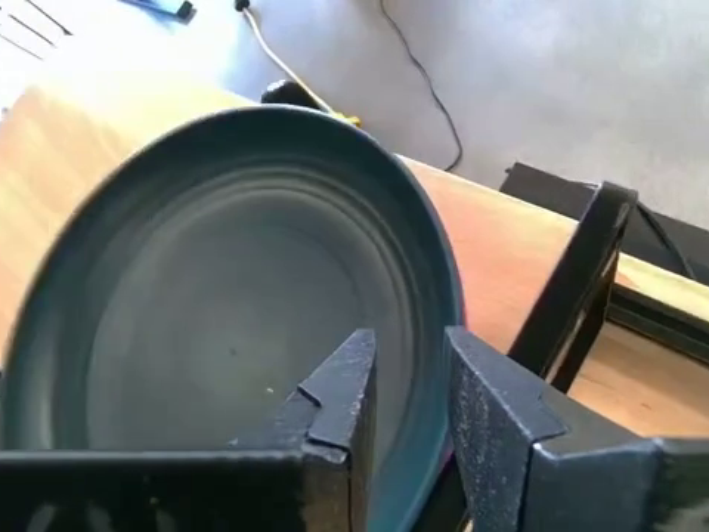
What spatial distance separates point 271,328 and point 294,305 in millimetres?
14

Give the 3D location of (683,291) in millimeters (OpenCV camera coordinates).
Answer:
(190, 15, 271)

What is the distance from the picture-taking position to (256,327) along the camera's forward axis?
19.2 centimetres

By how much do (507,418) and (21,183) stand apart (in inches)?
14.10

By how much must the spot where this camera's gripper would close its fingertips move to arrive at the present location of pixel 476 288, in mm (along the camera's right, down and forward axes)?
(33, -10, 70)

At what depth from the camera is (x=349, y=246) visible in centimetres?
18.1

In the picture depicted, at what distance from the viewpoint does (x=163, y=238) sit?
0.21 meters

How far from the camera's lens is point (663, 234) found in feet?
2.01

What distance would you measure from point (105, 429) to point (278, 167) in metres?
0.13

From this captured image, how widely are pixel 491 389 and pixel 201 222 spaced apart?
160 mm

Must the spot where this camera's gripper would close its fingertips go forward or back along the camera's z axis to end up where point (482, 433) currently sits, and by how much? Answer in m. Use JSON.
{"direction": "back", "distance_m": 0.031}

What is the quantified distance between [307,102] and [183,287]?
28.3 centimetres

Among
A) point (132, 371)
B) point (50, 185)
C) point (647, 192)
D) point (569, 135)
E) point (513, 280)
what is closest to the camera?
point (513, 280)

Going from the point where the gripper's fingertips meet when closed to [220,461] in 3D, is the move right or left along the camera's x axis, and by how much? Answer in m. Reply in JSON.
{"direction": "left", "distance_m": 0.022}

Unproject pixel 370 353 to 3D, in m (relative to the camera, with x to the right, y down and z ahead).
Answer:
(0.003, 0.016, 0.089)

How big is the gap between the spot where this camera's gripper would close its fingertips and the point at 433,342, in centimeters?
4.5

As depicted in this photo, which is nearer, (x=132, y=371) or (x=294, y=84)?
(x=132, y=371)

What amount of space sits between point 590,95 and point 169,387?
1.34 metres

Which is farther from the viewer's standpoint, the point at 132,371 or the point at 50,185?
the point at 50,185

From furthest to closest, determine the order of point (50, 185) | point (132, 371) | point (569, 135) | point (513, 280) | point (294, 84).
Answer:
point (569, 135), point (294, 84), point (50, 185), point (132, 371), point (513, 280)

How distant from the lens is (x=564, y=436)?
6.0 cm

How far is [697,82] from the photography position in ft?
3.74

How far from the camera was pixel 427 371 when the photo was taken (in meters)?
0.15

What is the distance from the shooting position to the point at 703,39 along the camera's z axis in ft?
3.84

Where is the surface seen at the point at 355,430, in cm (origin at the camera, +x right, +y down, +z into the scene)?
(0.0, 2.2, 6.3)

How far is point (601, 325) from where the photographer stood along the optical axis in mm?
290

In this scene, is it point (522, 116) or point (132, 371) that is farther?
point (522, 116)
